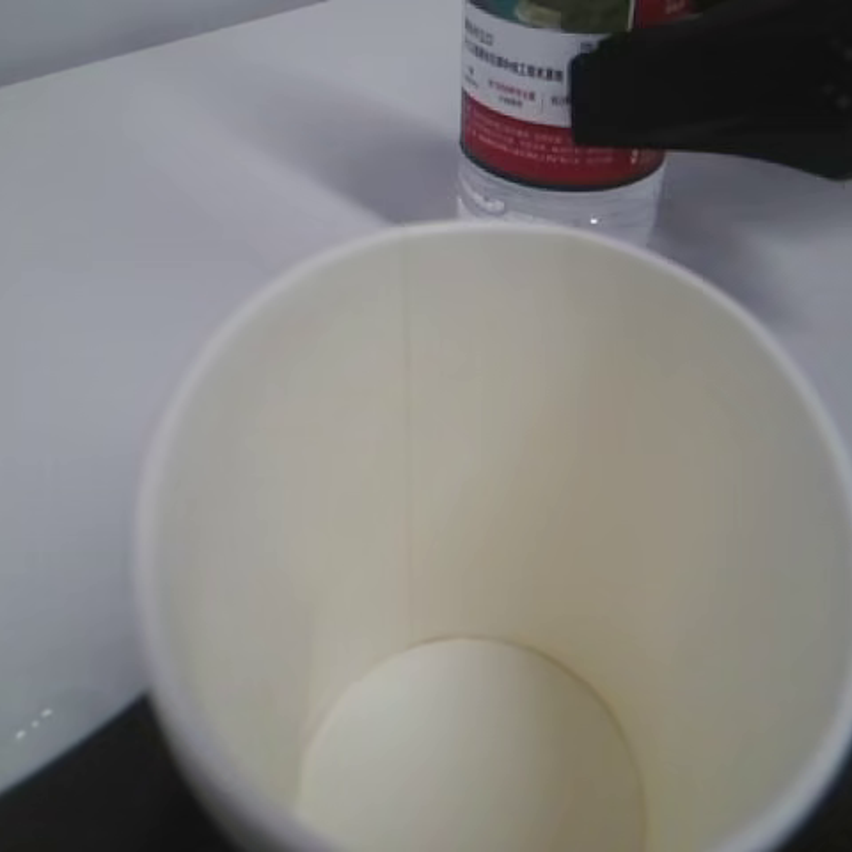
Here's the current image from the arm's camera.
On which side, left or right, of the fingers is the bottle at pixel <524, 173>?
right
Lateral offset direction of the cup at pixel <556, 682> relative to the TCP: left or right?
right
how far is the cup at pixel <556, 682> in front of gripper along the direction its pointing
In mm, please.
30
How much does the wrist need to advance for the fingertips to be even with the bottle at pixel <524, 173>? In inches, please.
6.3
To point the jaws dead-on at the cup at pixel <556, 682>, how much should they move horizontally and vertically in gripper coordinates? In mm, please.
right: 12 and down: 34
